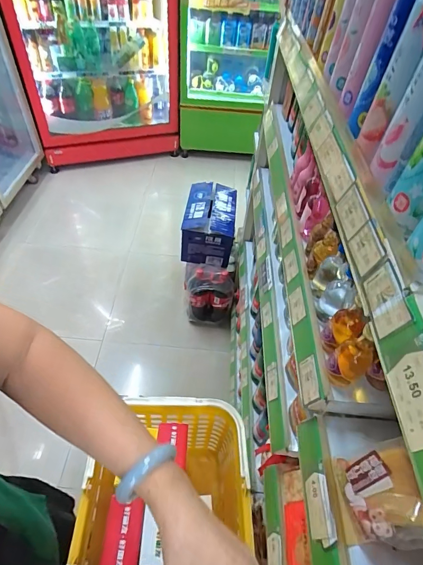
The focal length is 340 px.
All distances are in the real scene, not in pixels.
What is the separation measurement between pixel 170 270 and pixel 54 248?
0.766 m

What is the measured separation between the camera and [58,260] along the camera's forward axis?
6.973ft

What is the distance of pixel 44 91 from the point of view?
7.140ft

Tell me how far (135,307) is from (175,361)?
2.046 ft

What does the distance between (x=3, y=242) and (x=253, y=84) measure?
78.27 inches

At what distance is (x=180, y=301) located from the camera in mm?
1997

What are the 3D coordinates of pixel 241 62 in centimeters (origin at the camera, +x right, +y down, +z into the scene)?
(19.9, -147.1, 236.0)

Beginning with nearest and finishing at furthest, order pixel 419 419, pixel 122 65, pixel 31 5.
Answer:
pixel 419 419
pixel 31 5
pixel 122 65

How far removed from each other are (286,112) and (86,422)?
0.945m

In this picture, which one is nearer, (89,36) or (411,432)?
(411,432)

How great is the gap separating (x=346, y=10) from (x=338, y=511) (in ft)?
1.998

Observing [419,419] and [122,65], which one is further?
[122,65]

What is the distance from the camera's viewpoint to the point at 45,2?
73.40 inches

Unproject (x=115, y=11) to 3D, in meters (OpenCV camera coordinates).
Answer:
(-0.552, -1.543, 2.006)

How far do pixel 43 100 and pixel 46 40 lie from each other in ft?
1.091

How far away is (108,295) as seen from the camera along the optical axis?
82.36 inches

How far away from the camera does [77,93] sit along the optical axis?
89.54 inches

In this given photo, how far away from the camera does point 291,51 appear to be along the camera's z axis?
94.2 centimetres

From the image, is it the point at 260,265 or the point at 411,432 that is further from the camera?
the point at 260,265

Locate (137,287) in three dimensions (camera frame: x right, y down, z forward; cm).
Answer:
(-45.2, 3.1, 209.2)

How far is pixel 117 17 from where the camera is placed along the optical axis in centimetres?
204.1

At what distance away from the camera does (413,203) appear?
0.278 meters

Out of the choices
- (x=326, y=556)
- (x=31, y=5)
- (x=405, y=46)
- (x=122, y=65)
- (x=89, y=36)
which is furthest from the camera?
(x=122, y=65)
